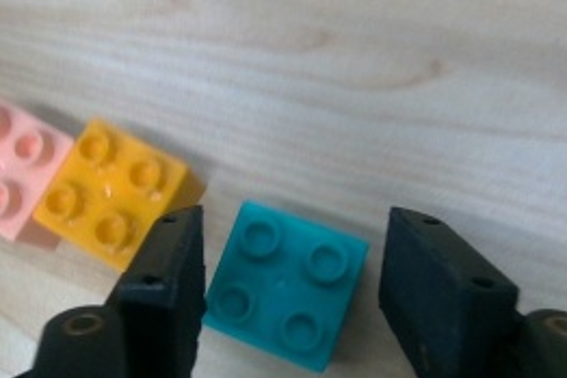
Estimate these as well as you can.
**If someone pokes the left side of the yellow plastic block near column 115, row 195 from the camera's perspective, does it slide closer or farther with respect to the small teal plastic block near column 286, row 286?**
closer

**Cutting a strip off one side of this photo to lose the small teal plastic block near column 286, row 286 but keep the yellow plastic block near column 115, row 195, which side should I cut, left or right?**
right

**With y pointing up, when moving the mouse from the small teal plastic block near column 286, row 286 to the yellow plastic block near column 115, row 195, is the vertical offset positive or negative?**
positive

